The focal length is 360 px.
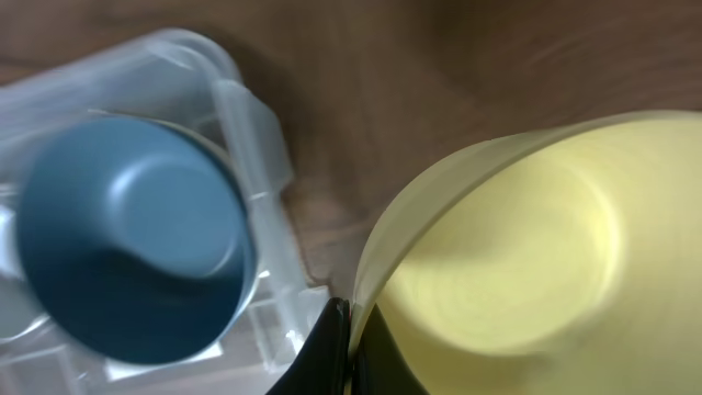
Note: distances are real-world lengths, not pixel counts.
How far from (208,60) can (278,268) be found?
19.3 cm

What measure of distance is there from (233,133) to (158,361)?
0.613ft

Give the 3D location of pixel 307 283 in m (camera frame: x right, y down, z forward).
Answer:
(-0.037, 0.080, 0.326)

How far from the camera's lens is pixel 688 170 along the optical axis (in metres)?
0.106

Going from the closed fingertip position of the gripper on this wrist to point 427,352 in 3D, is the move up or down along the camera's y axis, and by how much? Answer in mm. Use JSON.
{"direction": "down", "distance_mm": 23}

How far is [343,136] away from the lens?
1.000 ft

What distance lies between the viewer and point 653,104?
0.275 metres

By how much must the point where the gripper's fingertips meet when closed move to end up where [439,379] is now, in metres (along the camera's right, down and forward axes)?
(0.033, 0.032, 0.034)

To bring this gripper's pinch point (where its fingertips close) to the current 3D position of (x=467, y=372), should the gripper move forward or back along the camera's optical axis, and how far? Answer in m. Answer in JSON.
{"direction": "forward", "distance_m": 0.038}

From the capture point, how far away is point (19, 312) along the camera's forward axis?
0.365 m

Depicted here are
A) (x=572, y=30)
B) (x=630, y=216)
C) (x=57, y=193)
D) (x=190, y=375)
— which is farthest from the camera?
(x=190, y=375)

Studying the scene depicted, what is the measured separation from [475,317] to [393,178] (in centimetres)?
18.1

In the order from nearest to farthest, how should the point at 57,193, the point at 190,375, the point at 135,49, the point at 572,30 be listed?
1. the point at 57,193
2. the point at 572,30
3. the point at 135,49
4. the point at 190,375

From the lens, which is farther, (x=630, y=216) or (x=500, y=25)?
(x=500, y=25)

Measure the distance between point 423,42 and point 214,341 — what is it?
276 mm

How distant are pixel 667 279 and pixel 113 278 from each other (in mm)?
341

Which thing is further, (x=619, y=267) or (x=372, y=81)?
(x=372, y=81)

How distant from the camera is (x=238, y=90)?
30.9 cm

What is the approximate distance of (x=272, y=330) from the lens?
0.336 metres

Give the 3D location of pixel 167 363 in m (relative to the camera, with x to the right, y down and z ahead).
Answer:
(-0.125, 0.116, 0.245)

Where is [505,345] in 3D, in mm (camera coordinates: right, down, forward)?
(61, 58, 137)

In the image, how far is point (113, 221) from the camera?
288 millimetres

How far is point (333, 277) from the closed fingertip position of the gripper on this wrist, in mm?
232

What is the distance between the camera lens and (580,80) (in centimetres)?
27.9

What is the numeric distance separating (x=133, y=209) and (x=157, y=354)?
0.117 meters

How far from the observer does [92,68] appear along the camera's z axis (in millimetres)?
313

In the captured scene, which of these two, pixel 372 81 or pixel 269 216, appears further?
pixel 269 216
